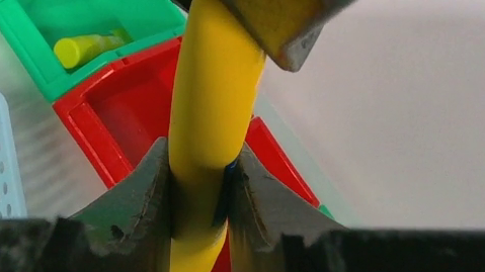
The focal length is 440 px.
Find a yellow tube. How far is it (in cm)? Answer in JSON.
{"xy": [223, 58], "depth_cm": 9.0}
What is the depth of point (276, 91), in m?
0.683
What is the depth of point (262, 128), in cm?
48.1
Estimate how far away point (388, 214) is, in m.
0.666
